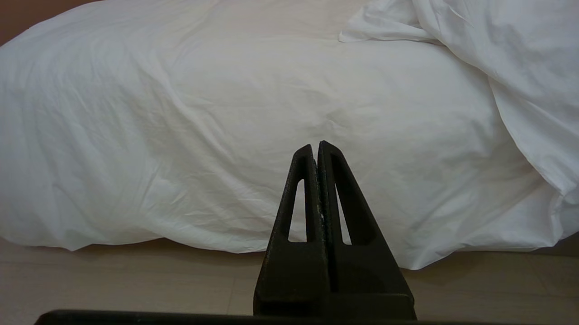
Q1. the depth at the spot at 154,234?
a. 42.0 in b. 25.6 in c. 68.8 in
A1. b. 25.6 in

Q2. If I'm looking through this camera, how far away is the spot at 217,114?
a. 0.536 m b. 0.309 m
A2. a. 0.536 m

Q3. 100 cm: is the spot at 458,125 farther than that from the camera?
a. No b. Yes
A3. a. No

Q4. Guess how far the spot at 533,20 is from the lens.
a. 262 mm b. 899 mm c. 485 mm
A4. c. 485 mm

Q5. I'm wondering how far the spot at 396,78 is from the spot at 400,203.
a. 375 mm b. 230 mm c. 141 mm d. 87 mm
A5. b. 230 mm

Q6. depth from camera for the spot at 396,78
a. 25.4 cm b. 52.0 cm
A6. b. 52.0 cm

